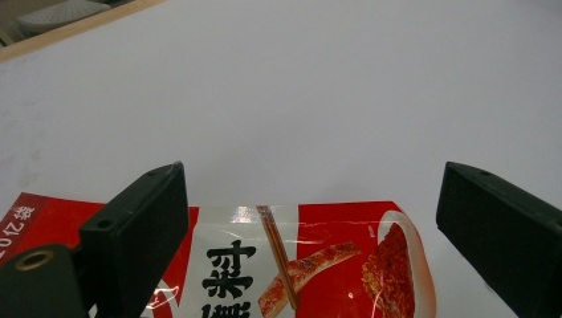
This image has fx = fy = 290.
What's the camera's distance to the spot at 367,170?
Approximately 0.184 m.

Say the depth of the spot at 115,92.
Close to 0.250 m.

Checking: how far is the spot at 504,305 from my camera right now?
It's 0.133 m away.

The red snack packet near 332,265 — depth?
It's about 0.132 m away.

